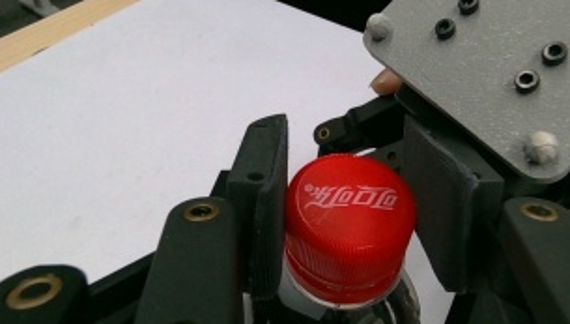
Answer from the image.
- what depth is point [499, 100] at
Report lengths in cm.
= 9.7
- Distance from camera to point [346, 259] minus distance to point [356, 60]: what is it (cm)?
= -39.4
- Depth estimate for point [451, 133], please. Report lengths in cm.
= 9.0
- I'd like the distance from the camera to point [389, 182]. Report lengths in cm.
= 10.2
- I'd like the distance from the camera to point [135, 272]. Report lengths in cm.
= 7.8
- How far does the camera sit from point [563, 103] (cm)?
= 9.1
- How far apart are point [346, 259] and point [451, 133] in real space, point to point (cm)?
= 3.7
